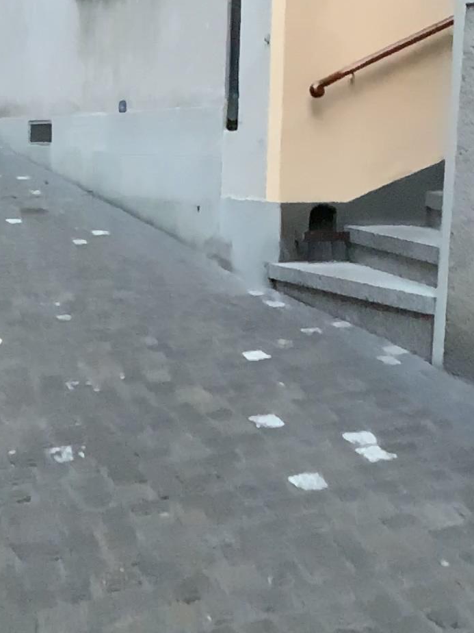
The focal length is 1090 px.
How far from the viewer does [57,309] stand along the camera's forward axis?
15.1 feet

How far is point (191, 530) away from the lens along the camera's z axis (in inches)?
111

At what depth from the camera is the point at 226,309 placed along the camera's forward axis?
476 centimetres

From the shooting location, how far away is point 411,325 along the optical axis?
4621mm

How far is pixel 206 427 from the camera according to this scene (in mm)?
3500

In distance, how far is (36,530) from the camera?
2.78 m

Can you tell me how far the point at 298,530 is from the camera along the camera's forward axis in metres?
2.86

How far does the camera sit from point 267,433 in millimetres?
3486

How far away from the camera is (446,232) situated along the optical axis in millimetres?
4145
